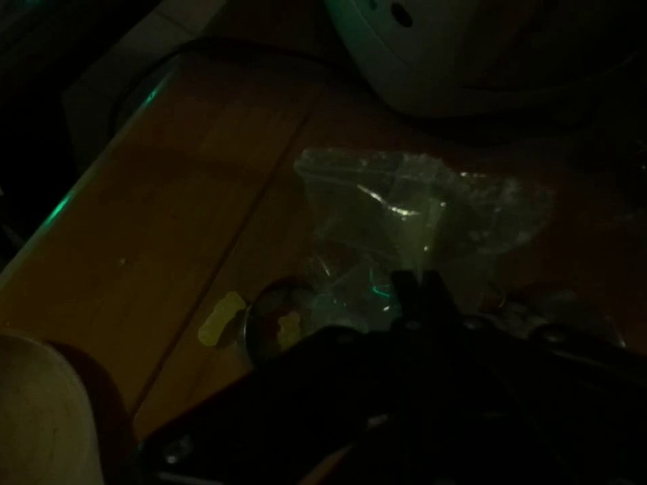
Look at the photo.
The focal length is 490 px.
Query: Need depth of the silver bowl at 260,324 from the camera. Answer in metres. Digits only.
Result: 0.245
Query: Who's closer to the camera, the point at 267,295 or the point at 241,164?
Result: point at 267,295
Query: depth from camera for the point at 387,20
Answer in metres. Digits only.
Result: 0.297
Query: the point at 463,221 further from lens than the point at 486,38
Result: no
